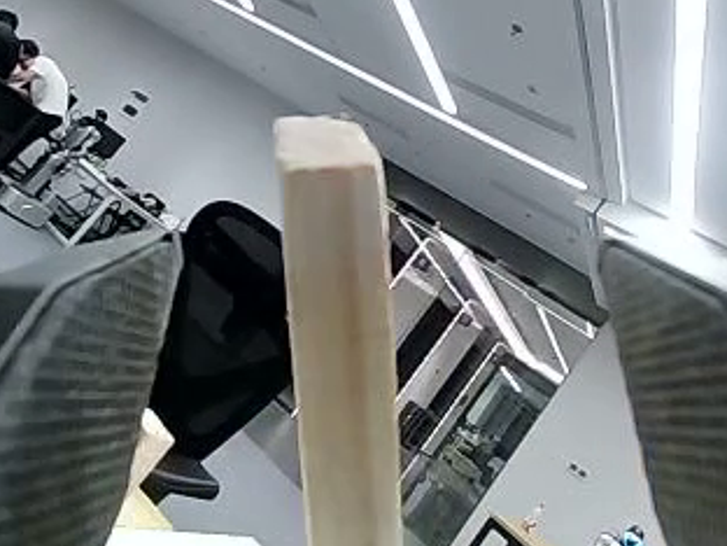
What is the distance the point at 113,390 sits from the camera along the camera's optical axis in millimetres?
79

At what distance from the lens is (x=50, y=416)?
65mm

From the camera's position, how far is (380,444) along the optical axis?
0.10 m

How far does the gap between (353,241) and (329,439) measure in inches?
1.12

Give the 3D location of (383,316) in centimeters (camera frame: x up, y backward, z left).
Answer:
(-0.5, -9.2, -0.3)

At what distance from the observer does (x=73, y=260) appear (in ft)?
0.27

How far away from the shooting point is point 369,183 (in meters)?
0.09

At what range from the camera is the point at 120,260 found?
3.14 inches

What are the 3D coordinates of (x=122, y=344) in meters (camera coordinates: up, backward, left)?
(-0.008, -0.081, 0.027)

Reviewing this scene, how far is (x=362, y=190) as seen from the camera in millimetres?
86

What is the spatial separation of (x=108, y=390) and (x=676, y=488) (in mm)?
64

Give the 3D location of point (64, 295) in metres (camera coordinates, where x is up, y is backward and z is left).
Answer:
(-0.002, -0.069, 0.029)

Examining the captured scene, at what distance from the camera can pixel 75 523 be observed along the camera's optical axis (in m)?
0.07

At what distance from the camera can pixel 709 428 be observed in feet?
0.24
